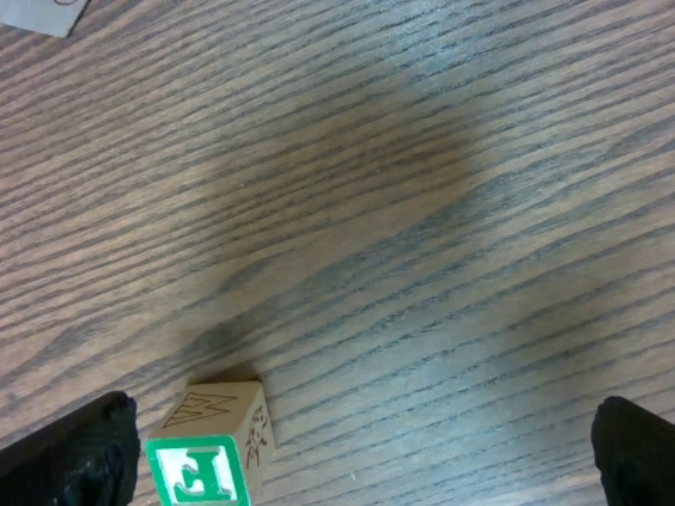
From the viewpoint of this photo, the point at <623, 255> is 13.9 cm away.
Of the point at <646, 425> and the point at <138, 332>, the one with the larger depth is the point at <138, 332>.
Along the camera's viewing axis, the point at <101, 456> is 8.5 cm out.
Seen from the camera, the point at <390, 430> lies at a depth of 17.0 cm.
The actual distance between the point at <142, 450> and the point at <623, 255> is close to 19.3 cm.
distance from the point at <390, 430> to the point at <101, 456> is roughly 10.9 cm
Taking depth into account, the point at <138, 332> and the point at <646, 425> are 15.8 cm apart.
